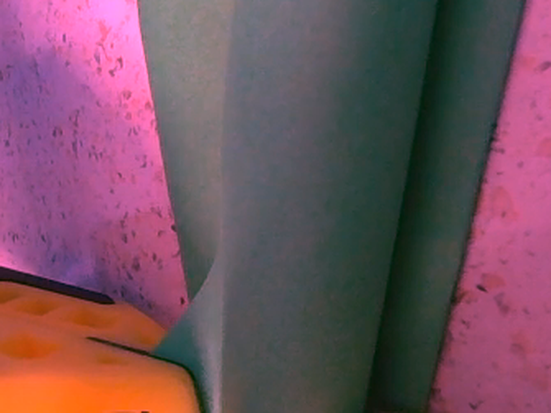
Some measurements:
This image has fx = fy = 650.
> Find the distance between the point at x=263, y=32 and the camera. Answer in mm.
74 millimeters, roughly.
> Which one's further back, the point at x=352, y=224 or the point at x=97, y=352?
It would be the point at x=97, y=352.
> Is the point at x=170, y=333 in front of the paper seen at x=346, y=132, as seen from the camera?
no
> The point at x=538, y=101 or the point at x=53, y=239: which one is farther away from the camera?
The more distant is the point at x=53, y=239.
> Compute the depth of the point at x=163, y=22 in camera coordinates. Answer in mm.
The depth is 114 millimeters.
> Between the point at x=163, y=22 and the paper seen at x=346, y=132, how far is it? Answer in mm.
My estimate is 55 millimeters.
